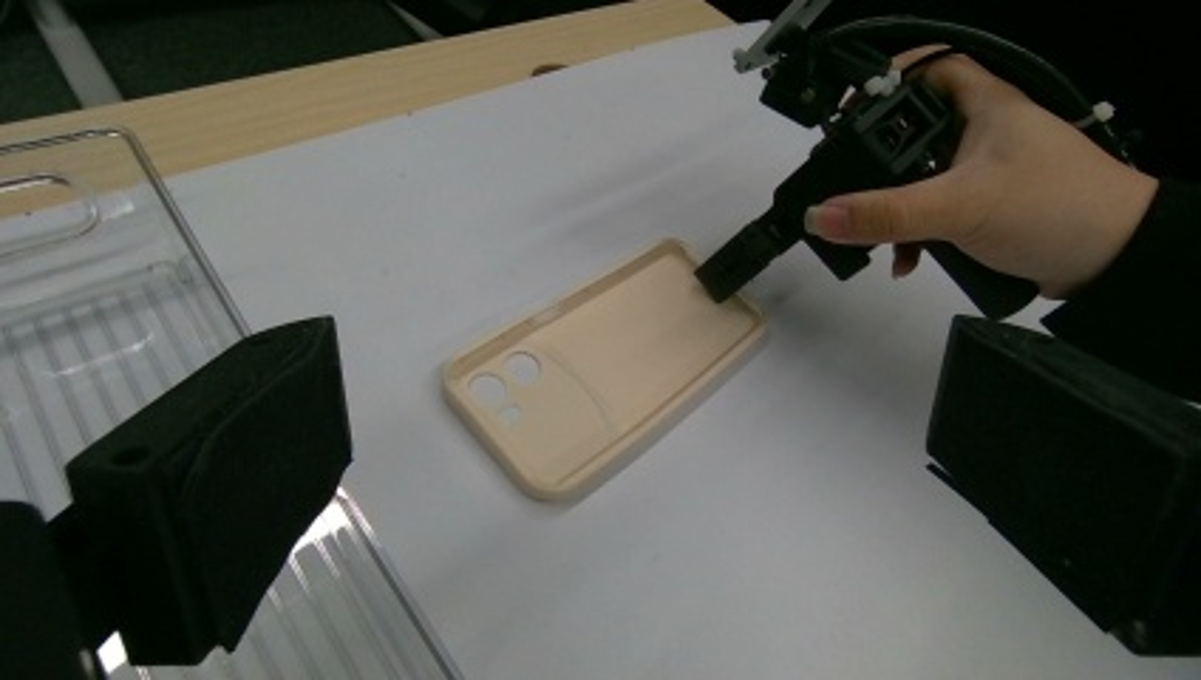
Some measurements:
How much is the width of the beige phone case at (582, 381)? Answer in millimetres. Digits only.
84

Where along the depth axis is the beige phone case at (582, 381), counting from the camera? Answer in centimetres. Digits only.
30

